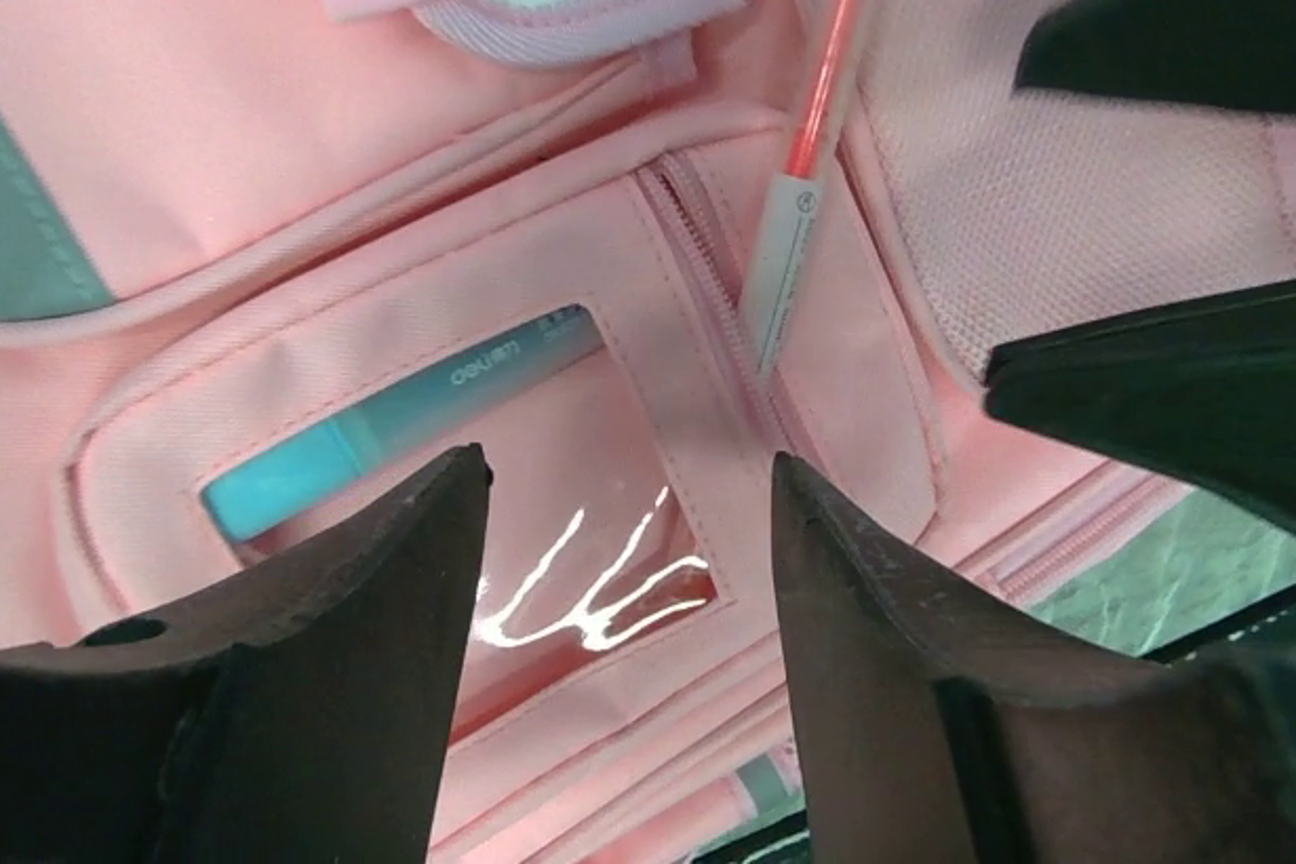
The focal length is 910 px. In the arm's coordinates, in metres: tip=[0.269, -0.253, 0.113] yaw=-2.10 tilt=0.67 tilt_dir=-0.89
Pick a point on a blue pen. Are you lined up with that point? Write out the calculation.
Blue pen: at (403, 416)
Spot straight below the gripper: (583, 397)
Offset right in the picture ≈ -0.035 m
Offset up in the picture ≈ -0.001 m
Picture right, in the arm's axes = (cos(yaw), sin(yaw)) = (cos(-2.10), sin(-2.10)) = (-0.505, -0.863)
Picture up, in the arm's axes = (-sin(yaw), cos(yaw)) = (0.863, -0.505)
Move = offset right · picture right + offset up · picture up = -0.035 · (-0.505, -0.863) + (-0.001) · (0.863, -0.505) = (0.017, 0.031) m
Goal = tip + move = (0.269, -0.253) + (0.017, 0.031) = (0.286, -0.222) m
Distance to move = √(0.017² + 0.031²) = 0.035 m
Lined up (within 0.02 m)? 0.035 ≥ 0.02, so no
